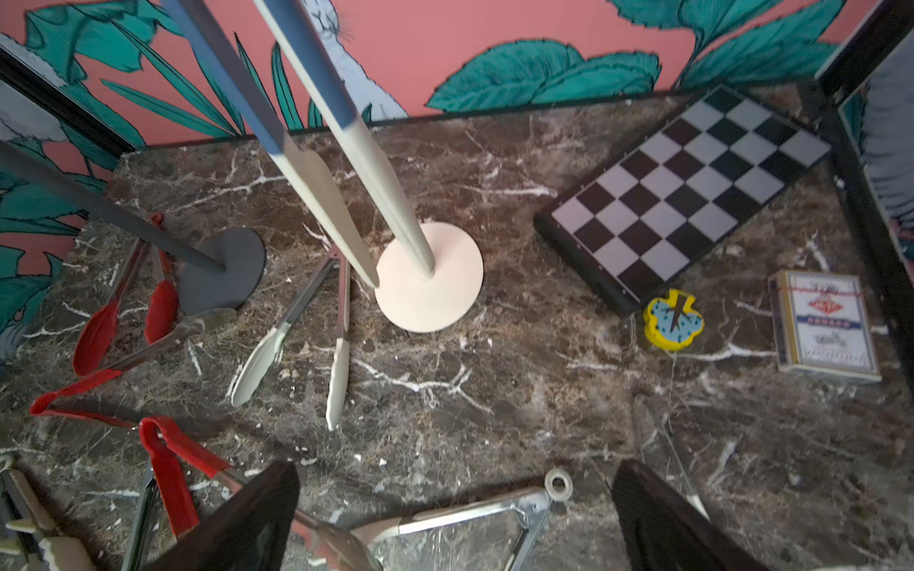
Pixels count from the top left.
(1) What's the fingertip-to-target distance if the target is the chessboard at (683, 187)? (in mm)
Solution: 387 mm
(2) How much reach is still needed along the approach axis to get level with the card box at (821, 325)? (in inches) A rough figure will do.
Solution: 7 in
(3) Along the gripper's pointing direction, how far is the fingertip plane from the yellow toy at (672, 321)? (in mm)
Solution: 209 mm
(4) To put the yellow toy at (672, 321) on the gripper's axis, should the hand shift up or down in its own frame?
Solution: down
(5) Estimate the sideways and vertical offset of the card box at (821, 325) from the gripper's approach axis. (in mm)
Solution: 330 mm to the right and 64 mm down
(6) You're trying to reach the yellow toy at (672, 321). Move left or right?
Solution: right
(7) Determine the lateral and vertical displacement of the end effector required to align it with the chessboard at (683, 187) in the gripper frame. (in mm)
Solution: 247 mm to the right and 29 mm up
